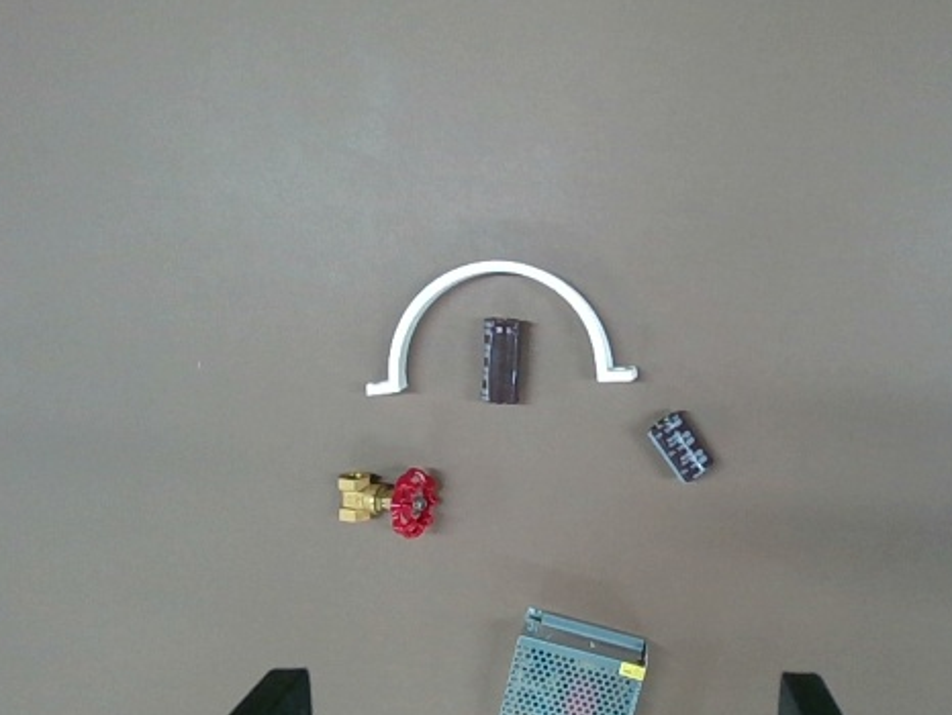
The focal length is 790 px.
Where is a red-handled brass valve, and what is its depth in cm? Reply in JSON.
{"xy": [409, 499], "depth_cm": 58.1}
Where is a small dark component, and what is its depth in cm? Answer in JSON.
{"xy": [503, 336], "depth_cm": 57.3}
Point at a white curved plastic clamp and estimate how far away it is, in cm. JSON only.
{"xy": [609, 372], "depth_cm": 57.1}
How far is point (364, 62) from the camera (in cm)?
57.0
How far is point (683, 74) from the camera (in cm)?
55.8
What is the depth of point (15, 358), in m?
0.623
